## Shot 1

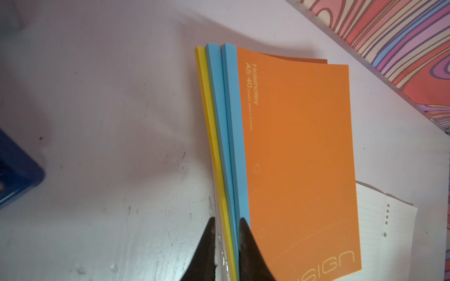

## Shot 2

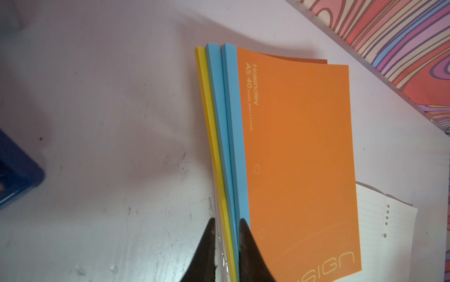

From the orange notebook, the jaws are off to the left as seen in the photo.
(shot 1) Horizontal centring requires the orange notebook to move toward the left.
